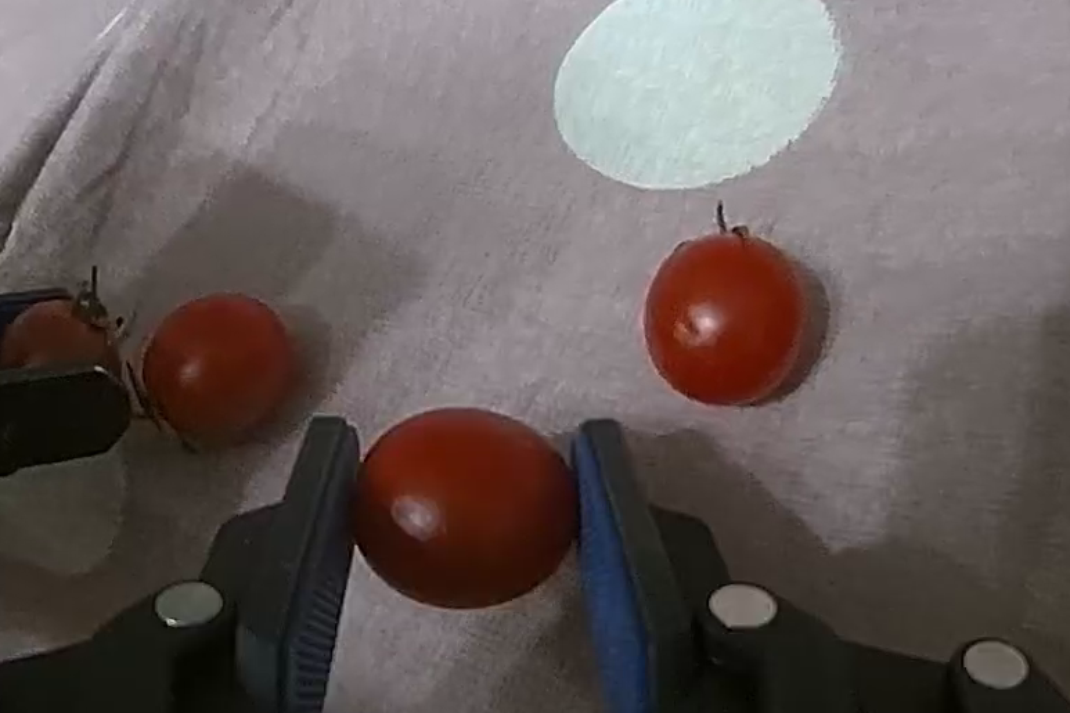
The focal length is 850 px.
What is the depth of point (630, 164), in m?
0.18
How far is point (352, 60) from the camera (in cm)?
23.2
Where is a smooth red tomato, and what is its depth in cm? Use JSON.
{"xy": [464, 504], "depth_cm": 10.4}
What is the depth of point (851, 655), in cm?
7.0
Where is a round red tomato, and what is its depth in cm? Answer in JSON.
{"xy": [726, 305], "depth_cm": 12.9}
